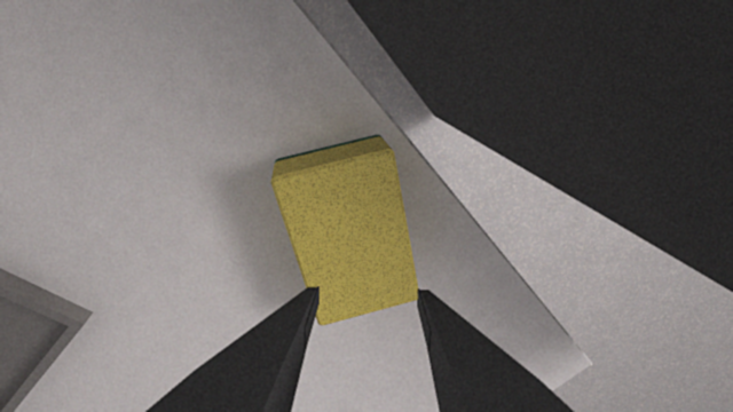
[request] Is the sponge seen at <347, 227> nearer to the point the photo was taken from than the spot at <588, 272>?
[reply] Yes
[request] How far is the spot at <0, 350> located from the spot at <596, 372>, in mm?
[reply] 2009 mm
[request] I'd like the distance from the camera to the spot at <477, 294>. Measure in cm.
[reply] 31.7 cm
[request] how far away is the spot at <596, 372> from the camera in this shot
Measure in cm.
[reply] 169.6 cm
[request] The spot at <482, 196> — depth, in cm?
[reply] 124.9 cm
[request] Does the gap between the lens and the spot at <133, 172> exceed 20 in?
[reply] No
